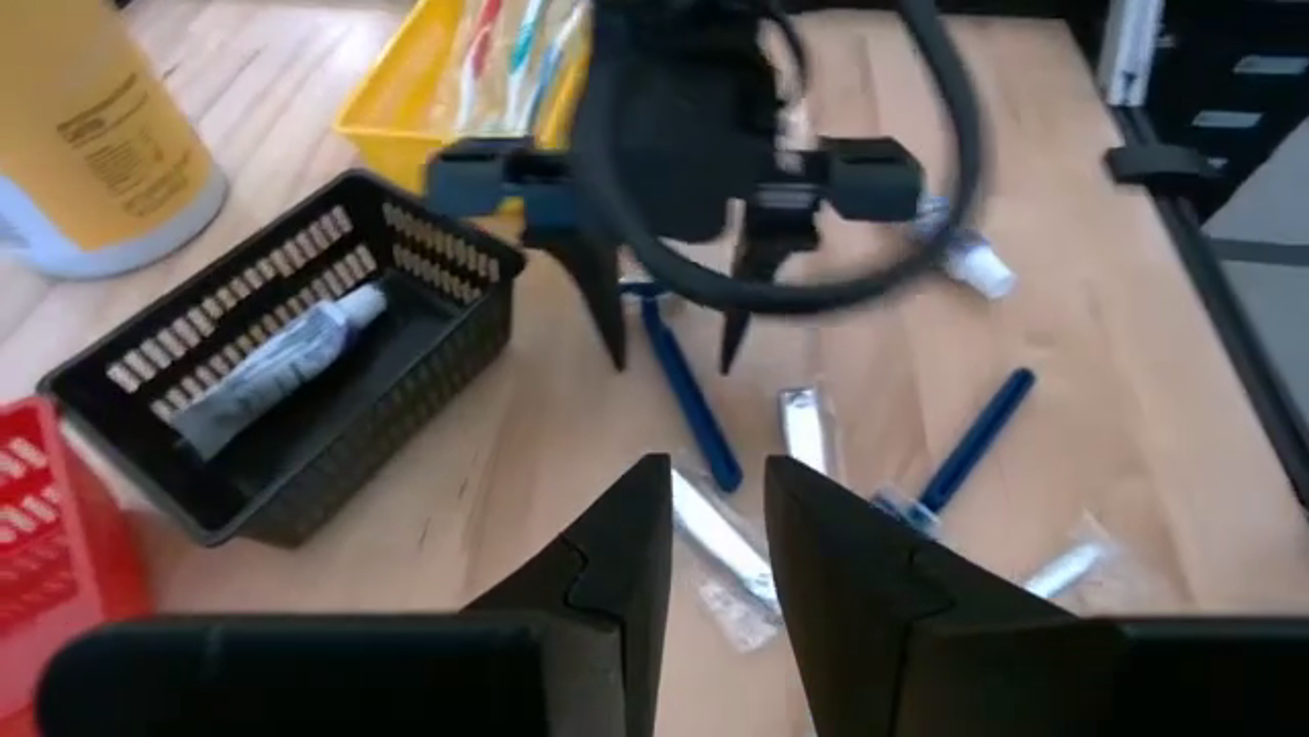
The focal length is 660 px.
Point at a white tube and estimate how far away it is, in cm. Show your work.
Location: (297, 355)
Opposite edges: (187, 441), (377, 289)
Span in pixels = sqrt((377 - 187)^2 + (441 - 289)^2) = 243 px
Actual span ≈ 10.0 cm
Distance from the camera = focal length * actual span / span in pixels = 660 * 10.0 / 243 = 27.2 cm
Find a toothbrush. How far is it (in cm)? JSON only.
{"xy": [520, 58], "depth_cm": 38.0}
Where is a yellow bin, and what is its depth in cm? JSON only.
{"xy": [383, 125], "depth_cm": 35.8}
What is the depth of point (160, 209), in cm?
33.9
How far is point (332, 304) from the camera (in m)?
0.301
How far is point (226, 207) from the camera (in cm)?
37.8
